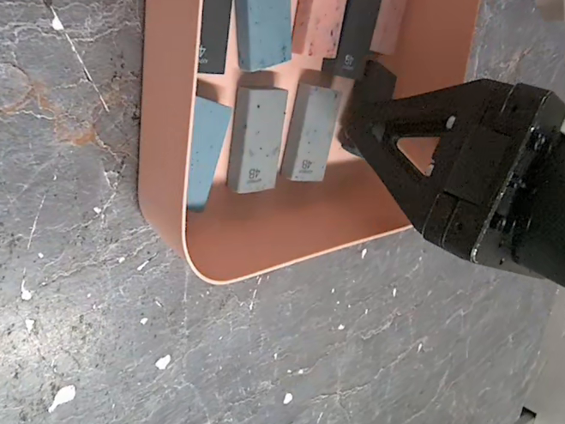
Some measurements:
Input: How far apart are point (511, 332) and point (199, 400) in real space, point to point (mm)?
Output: Around 421 millimetres
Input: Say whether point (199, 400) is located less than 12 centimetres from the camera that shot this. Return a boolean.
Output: False
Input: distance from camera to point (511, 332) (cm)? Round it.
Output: Around 62 centimetres
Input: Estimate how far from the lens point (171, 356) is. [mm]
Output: Around 271 millimetres
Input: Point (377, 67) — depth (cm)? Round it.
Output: Around 30 centimetres
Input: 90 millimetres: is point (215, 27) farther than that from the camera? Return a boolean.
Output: True
